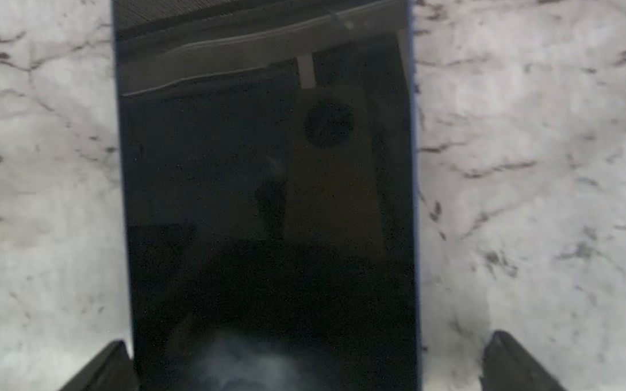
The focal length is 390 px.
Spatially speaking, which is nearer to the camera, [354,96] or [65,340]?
[354,96]

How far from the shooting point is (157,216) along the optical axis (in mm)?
94

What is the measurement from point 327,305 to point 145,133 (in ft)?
0.192

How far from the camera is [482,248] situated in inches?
4.00

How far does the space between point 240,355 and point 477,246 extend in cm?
6.4

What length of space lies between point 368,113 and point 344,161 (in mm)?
12

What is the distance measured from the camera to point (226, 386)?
0.099 meters

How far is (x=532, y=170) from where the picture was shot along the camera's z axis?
0.098 m

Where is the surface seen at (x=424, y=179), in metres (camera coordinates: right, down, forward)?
(0.028, -0.004, 0.099)

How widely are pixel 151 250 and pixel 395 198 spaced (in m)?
0.060

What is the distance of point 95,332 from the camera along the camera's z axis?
10.9 centimetres

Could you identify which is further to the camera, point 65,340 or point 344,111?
point 65,340

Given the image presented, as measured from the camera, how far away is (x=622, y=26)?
0.302 ft

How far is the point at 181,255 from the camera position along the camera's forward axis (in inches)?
3.72

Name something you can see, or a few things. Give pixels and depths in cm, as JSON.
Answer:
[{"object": "blue phone", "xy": [268, 171], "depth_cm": 9.1}]

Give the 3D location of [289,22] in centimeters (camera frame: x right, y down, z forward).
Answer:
(-0.6, -3.8, 8.6)

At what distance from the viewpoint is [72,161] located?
10.2 cm
